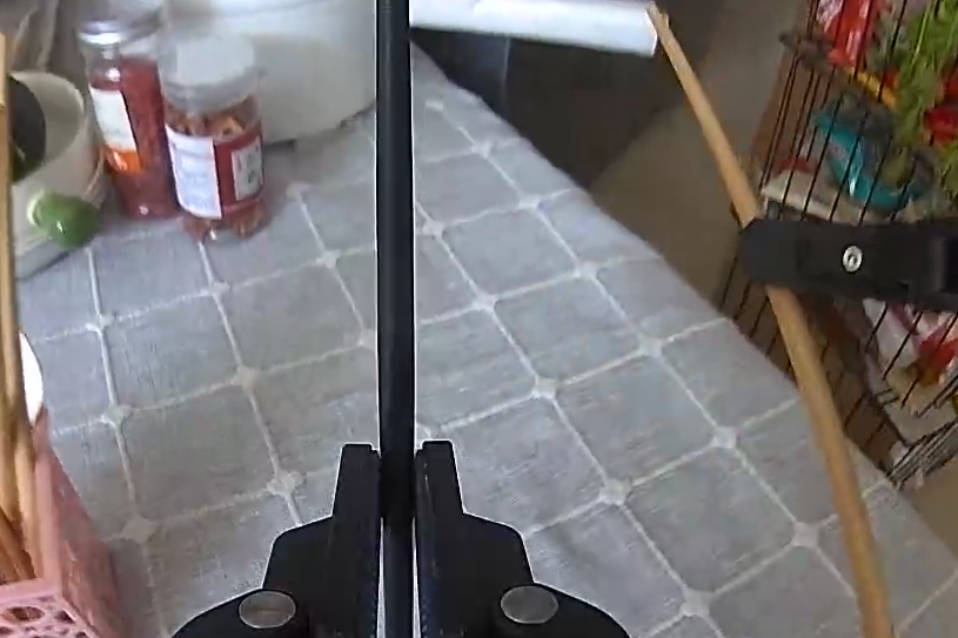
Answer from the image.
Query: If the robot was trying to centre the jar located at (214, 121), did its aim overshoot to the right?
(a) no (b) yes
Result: (b)
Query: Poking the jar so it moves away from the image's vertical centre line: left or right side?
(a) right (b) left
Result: (a)
